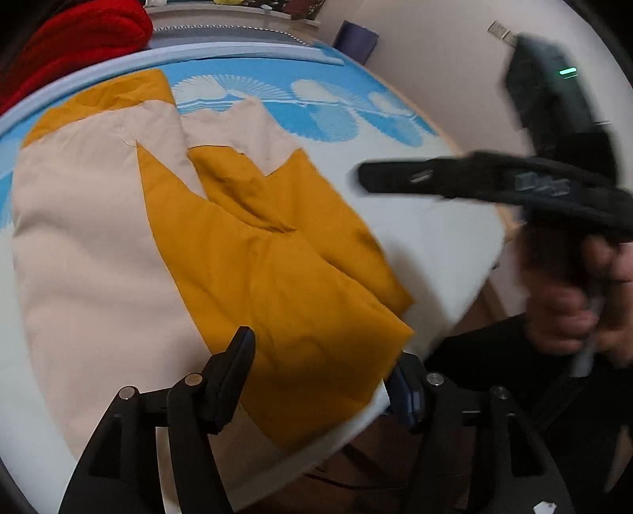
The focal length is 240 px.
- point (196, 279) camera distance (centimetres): 19.5
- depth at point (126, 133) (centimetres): 22.6
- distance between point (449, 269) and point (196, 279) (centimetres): 38.4
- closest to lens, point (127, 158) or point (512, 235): point (127, 158)
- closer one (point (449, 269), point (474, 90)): point (449, 269)
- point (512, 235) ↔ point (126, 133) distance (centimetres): 103.2
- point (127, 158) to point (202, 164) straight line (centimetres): 11.0
